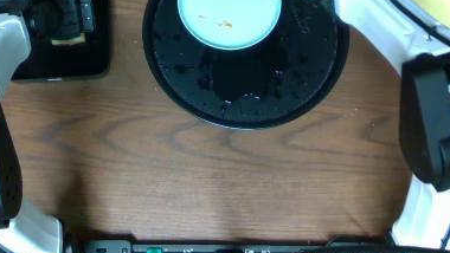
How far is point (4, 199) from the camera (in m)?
0.467
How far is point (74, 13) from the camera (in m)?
0.830
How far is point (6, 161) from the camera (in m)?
0.486
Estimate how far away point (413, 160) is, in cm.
53.2
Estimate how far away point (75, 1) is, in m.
0.829
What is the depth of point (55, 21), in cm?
80.9
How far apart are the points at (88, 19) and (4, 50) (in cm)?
27.2
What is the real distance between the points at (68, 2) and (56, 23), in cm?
3.7
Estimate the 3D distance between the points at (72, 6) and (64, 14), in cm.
1.9
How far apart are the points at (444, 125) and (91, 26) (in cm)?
54.1
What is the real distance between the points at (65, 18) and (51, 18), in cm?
4.2
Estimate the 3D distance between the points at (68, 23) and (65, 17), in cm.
1.0
